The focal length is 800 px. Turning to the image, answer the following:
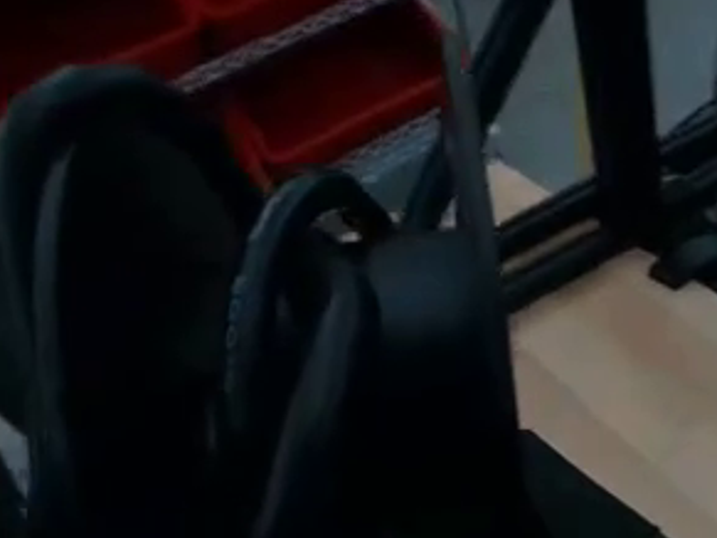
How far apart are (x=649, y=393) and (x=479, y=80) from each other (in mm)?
202

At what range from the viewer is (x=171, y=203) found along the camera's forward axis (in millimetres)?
112

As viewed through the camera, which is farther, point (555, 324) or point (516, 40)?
point (555, 324)

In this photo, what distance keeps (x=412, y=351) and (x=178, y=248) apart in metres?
0.038

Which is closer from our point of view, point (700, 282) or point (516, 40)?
point (516, 40)

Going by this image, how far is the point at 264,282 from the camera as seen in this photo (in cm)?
10.0

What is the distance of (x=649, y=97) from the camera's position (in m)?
0.498

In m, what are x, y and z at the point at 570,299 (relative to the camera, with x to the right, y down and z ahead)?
(0.143, 0.021, 0.525)

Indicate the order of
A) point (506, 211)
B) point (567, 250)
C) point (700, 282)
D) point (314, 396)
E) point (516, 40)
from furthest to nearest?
1. point (506, 211)
2. point (567, 250)
3. point (700, 282)
4. point (516, 40)
5. point (314, 396)

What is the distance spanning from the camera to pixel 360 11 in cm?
185.7

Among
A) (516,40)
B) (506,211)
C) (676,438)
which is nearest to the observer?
(676,438)

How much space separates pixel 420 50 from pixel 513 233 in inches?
62.46

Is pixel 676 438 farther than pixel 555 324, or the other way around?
pixel 555 324

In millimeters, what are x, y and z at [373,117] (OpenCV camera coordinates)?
(41, -359, 1942)

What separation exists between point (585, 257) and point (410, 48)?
1612mm

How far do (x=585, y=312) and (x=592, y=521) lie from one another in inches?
17.95

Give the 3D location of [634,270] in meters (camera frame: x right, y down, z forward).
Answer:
(0.187, 0.001, 0.528)

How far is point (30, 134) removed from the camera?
0.097m

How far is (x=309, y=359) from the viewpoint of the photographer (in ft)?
0.314

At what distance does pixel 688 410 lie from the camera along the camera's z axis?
1.372ft

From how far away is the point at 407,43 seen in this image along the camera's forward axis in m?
2.055

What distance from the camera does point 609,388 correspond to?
450mm

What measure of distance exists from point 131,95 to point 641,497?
0.355 meters
